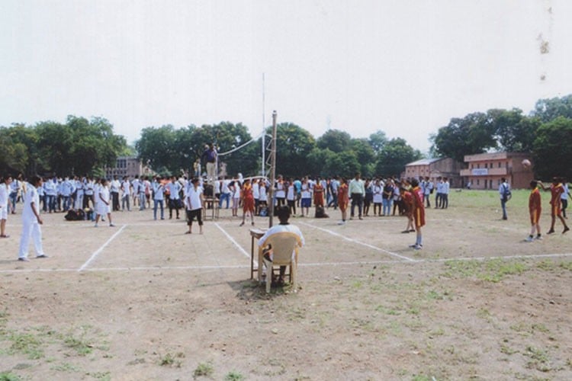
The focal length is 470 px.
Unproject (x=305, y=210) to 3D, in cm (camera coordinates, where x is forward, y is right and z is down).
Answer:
(2889, 120, 125)

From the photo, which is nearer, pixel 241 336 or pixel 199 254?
pixel 241 336

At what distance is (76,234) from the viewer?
53.6 ft

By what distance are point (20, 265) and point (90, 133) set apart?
65.9 meters

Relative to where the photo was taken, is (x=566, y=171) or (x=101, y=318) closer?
(x=101, y=318)

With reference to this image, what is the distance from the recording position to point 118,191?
26922 millimetres

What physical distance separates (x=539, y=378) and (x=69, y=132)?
7047 centimetres

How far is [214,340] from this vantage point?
5805 mm

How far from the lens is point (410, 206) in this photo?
58.5 ft

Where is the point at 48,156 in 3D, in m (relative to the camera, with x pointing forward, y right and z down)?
(67.19, -34.06, -4.87)

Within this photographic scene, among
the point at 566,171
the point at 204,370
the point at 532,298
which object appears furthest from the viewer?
the point at 566,171

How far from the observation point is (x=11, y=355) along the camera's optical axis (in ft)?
17.1

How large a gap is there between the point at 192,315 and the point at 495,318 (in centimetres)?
437

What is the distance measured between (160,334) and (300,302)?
94.3 inches

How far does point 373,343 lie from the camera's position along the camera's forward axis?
569 cm

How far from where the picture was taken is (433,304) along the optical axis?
7414 millimetres

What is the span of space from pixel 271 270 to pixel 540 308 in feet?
14.0

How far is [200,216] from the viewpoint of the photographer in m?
16.3

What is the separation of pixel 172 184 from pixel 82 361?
55.7 ft

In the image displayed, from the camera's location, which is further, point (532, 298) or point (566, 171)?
point (566, 171)

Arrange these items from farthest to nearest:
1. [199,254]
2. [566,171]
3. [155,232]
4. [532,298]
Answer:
[566,171] > [155,232] > [199,254] > [532,298]

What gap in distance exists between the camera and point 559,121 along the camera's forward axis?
235 ft

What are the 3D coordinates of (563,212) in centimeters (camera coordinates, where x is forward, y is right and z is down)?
(1988, 1179, 95)
